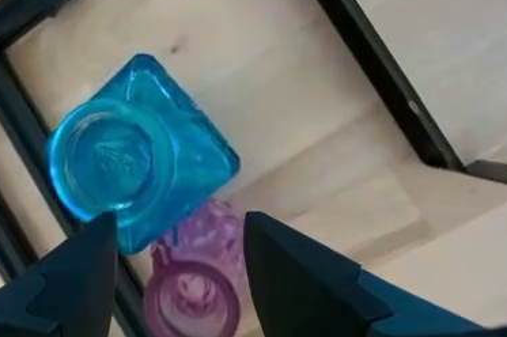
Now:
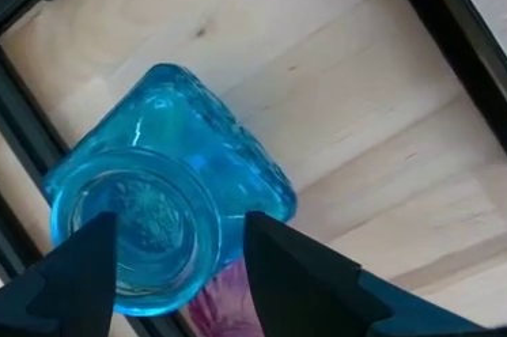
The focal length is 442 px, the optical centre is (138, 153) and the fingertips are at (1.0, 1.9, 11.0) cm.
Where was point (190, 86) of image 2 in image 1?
[163, 72]
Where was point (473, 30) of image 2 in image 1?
[375, 47]
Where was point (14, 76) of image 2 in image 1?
[17, 81]
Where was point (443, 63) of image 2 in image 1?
[363, 79]
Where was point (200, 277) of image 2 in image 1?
[154, 200]
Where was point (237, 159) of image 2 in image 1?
[196, 129]
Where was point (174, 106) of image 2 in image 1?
[147, 85]
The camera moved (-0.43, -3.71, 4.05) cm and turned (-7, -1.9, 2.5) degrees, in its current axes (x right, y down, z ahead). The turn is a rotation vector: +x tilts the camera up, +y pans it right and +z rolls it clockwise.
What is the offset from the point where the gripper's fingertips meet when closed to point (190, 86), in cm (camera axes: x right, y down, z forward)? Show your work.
In image 1: (163, 72)
Lens distortion: small
Without the rotation = (163, 72) rotated by (7, 1.9, -2.5) degrees = (174, 13)
Shift in y = 13 − 86 = -73 px
Pixels from centre = 13 − 153 = -140 px
Depth = (focal length × move down − pixels from centre × move ahead) ÷ shift = (442 × (-3.71) − (-140) × 4.05) ÷ (-73) = (-1639.82 − (-567)) ÷ (-73) = -1072.82 ÷ (-73) = 14.7 cm
Right of the camera = (x − centre x) × depth ÷ focal length = (190 − 138) × 14.7 ÷ 442 = 1.7 cm
Down from the camera = (y − centre y) × depth ÷ focal length = (86 − 153) × 14.7 ÷ 442 = -2.2 cm
From the fingertips = (right, down, depth) − fingertips = (1.7, -2.2, 14.7) − (1.0, 1.9, 11.0) = (0.7, -4.1, 3.7) cm
Is that point where the fingertips would close? no
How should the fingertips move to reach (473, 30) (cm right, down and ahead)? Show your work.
In image 1: (375, 47)
Lens distortion: small
Without the rotation = (375, 47) rotated by (7, 1.9, -2.5) degrees = (398, -26)
Shift in x = 398 − 473 = -75 px
Pixels from centre = 398 − 138 = 260 px
Depth = (focal length × move right − pixels from centre × move ahead) ÷ shift = (442 × (-0.43) − 260 × 4.05) ÷ (-75) = (-190.06 − 1053) ÷ (-75) = -1243.06 ÷ (-75) = 16.6 cm
Right of the camera ≈ 12.8 cm
Down from the camera ≈ -4.7 cm
From the fingertips = (right, down, depth) − fingertips = (12.8, -4.7, 16.6) − (1.0, 1.9, 11.0) = (11.8, -6.6, 5.6) cm
Is that point where the fingertips would close? no
